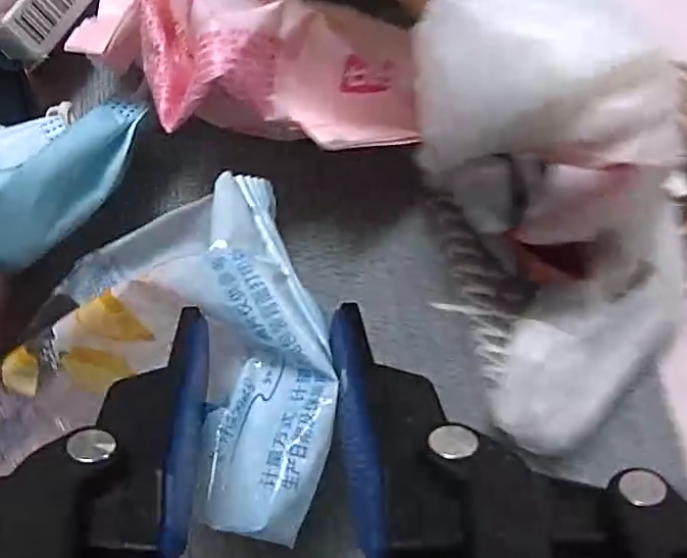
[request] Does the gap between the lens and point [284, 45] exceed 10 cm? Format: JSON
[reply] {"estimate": true}
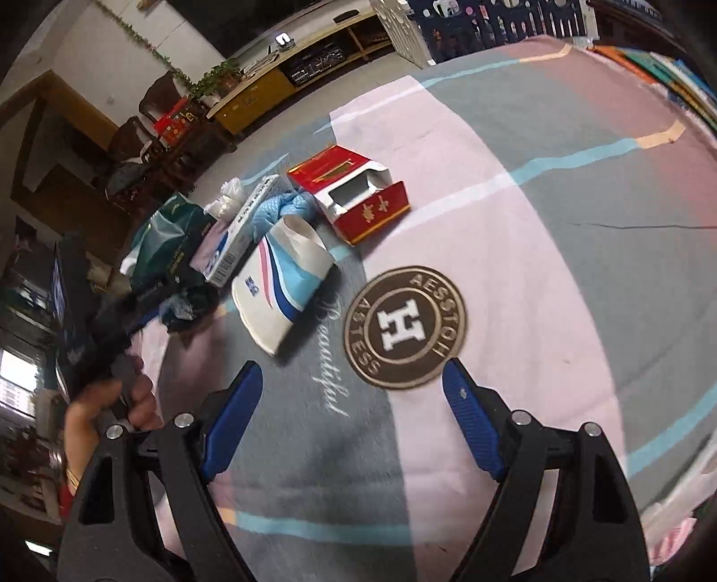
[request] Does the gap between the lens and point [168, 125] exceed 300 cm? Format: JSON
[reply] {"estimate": false}
